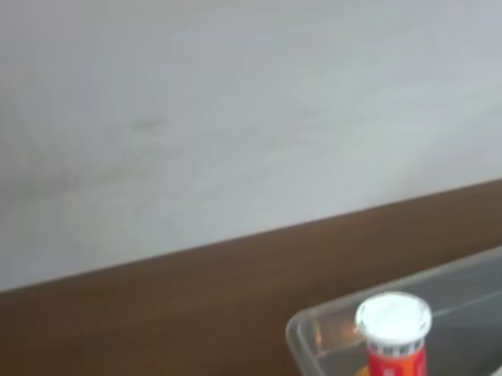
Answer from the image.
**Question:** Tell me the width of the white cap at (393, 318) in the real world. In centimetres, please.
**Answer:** roughly 3.4 centimetres

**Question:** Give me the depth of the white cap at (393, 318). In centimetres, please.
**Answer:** roughly 23.0 centimetres

